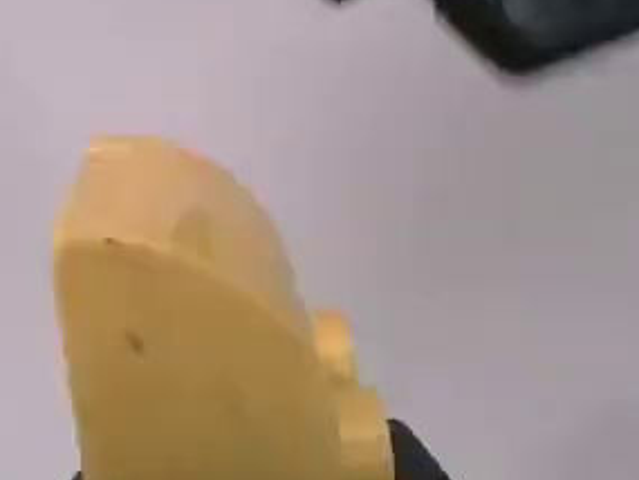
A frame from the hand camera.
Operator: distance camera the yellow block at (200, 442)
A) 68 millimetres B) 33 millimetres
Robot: A)
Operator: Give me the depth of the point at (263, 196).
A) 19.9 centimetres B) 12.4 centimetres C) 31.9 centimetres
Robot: C)
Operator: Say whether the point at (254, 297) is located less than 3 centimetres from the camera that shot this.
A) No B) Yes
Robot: A)
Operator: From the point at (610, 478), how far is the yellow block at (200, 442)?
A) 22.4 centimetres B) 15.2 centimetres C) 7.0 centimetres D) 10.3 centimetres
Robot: A)
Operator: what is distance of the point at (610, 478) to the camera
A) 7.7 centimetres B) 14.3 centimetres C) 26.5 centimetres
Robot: C)
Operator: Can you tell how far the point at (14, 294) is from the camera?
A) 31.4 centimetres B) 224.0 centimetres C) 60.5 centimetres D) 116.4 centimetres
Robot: A)
